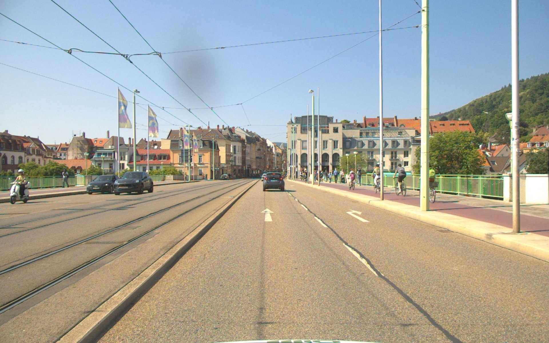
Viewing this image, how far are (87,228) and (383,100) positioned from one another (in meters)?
15.2

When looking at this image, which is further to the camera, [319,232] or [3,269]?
[319,232]

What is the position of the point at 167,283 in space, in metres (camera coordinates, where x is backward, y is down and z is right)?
(-6.28, 1.49, -1.52)

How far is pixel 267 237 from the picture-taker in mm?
10760

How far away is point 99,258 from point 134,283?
2.16 meters

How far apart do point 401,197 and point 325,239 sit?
1365 cm

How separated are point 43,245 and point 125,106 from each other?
41666 millimetres

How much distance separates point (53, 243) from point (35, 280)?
3.36 metres

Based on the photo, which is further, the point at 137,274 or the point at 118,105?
the point at 118,105

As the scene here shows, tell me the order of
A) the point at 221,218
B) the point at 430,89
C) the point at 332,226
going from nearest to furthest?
the point at 332,226, the point at 221,218, the point at 430,89

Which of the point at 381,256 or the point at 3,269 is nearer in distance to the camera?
the point at 3,269

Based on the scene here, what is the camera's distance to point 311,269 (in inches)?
285

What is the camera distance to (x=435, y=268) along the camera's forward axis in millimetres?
7506

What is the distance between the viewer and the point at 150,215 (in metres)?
15.3

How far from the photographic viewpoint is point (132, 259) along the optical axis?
7.58m

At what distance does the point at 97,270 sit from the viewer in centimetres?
675

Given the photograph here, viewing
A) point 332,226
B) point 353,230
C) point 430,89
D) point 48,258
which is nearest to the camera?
point 48,258

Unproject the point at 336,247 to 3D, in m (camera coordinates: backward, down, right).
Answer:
(-9.39, 1.52, 1.16)

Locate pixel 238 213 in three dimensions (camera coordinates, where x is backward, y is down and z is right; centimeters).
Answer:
(-1658, 155, -144)

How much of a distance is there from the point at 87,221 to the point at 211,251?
606 centimetres

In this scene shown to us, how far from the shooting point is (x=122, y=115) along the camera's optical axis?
158ft

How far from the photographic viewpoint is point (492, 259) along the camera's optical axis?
8226mm

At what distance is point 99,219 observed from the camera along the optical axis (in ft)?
44.9
